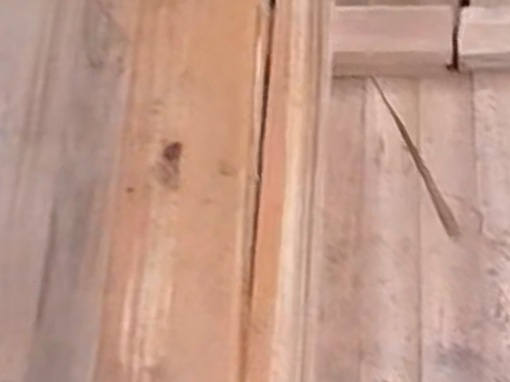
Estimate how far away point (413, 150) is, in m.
0.582
